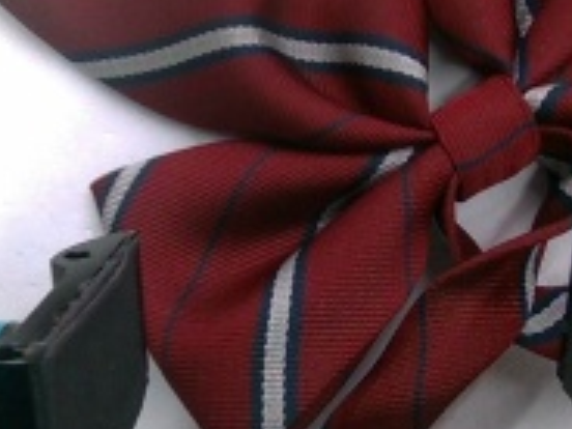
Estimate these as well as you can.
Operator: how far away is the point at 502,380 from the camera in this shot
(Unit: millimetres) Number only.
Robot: 117
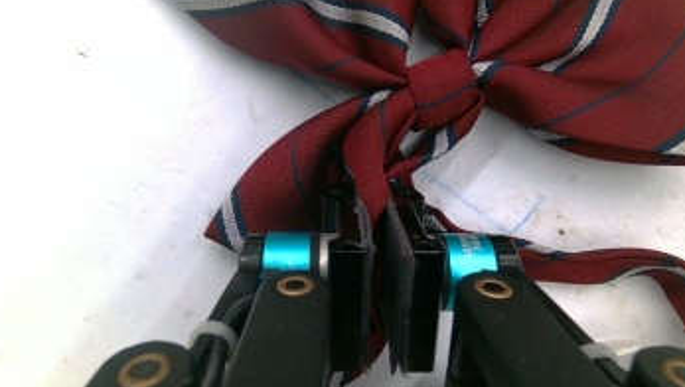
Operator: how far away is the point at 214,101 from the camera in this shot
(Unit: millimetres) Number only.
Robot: 119
